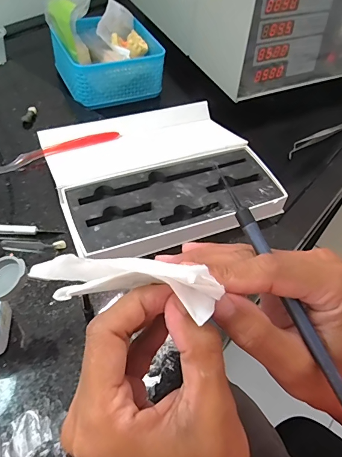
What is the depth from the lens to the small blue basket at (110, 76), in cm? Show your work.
Edge pixels: (54, 60), (164, 60)
True size across the view ≈ 15.7 cm
Size in pixels = 164 - 54 = 110 px
Focal length ≈ 370 px
Distance = focal length * true size / size in pixels = 370 * 15.7 / 110 = 52.8 cm
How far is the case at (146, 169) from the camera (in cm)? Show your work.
Edge pixels: (62, 213), (274, 175)
True size across the view ≈ 23.6 cm
Size in pixels = sqrt((274 - 62)^2 + (213 - 175)^2) = 215 px
Distance = focal length * true size / size in pixels = 370 * 23.6 / 215 = 40.6 cm
